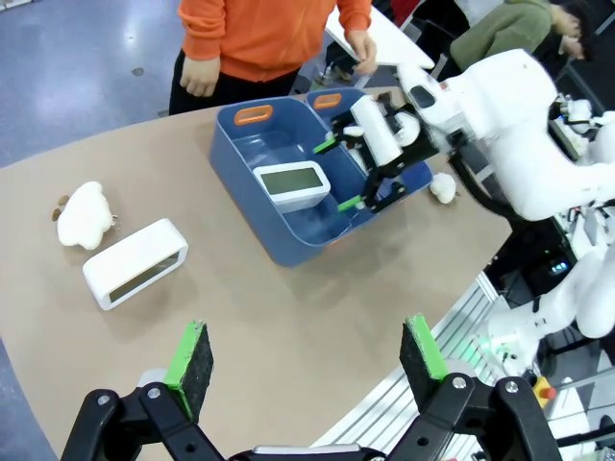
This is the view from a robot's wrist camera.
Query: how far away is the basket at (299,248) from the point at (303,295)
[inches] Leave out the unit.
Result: 3.8
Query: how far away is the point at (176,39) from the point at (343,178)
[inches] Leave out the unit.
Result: 83.2
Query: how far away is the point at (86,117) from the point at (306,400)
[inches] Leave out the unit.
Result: 68.1
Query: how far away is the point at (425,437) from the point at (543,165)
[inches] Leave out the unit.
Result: 15.3
